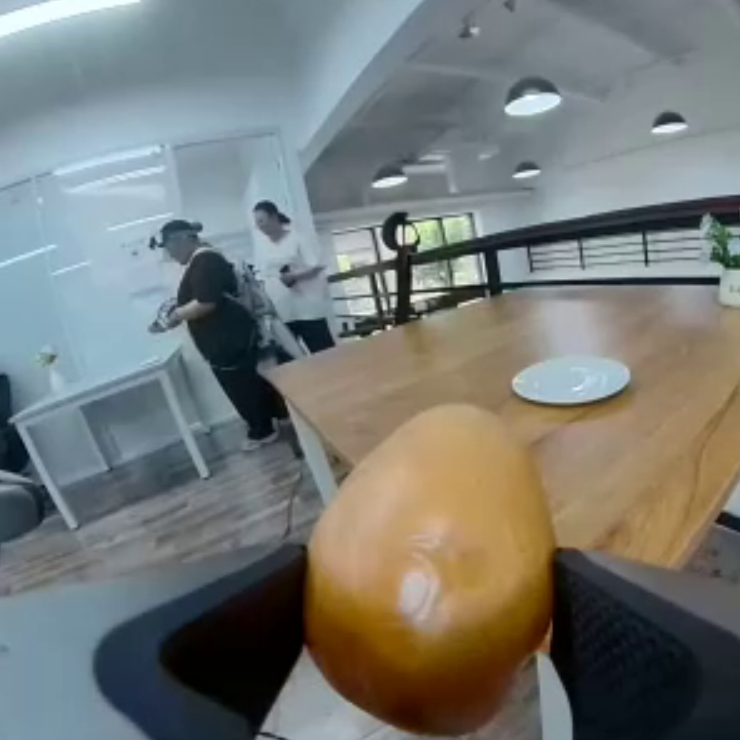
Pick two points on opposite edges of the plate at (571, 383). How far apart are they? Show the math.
Physical size ≈ 15.6 cm
Opposite edges: (513, 381), (631, 381)
Size in the image = 631 − 513 = 118 px
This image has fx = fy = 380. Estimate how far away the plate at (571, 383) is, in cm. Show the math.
Distance from the camera = focal length × physical size ÷ size in the image = 380 × 15.6 ÷ 118 = 50.2 cm
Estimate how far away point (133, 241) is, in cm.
256.4
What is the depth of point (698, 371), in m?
0.433
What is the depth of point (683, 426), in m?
0.334
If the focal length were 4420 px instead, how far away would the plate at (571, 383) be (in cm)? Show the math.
Distance from the camera = focal length × physical size ÷ size in the image = 4420 × 15.6 ÷ 118 = 584.3 cm
